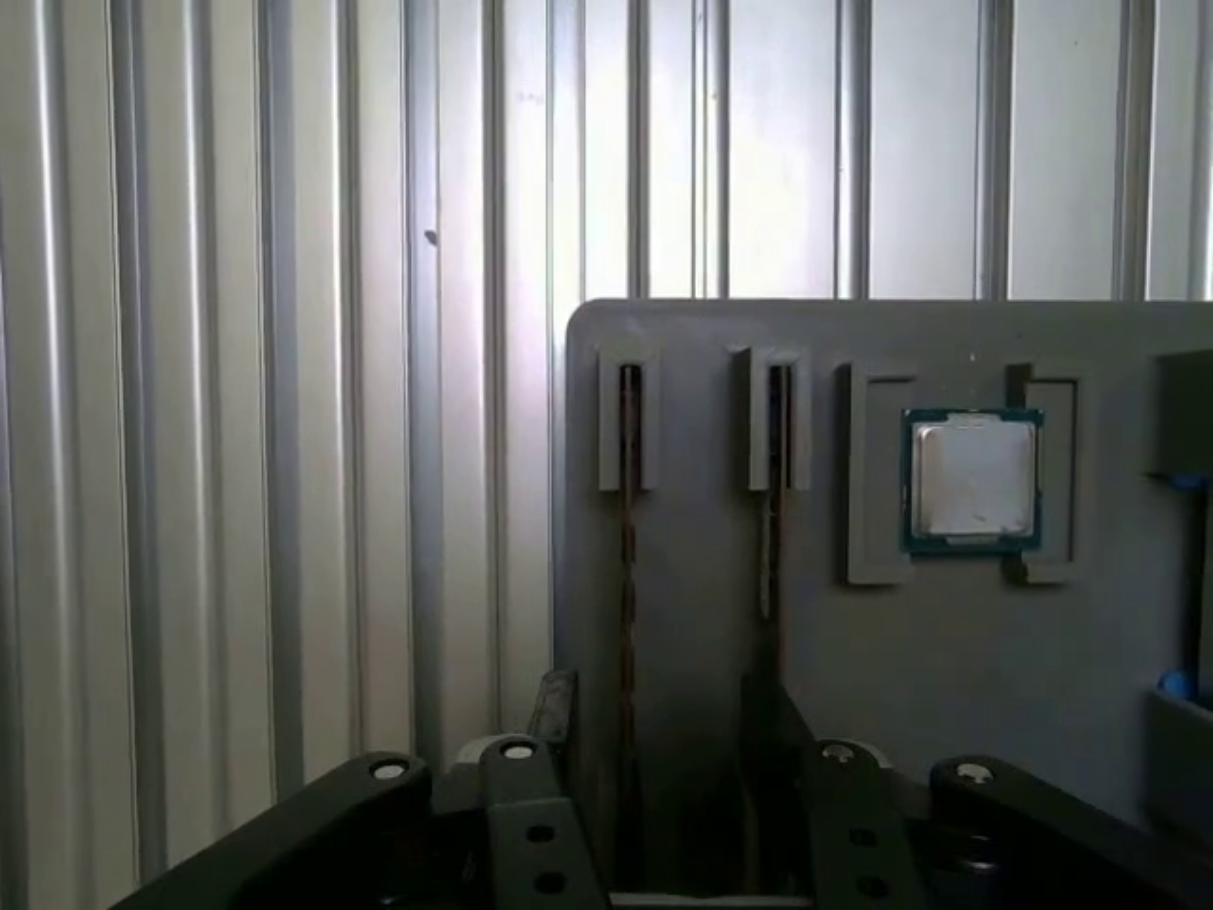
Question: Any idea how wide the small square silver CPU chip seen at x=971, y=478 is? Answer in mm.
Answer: Approximately 34 mm.

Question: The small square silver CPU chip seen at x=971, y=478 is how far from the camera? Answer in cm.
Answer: 19.0 cm, roughly.

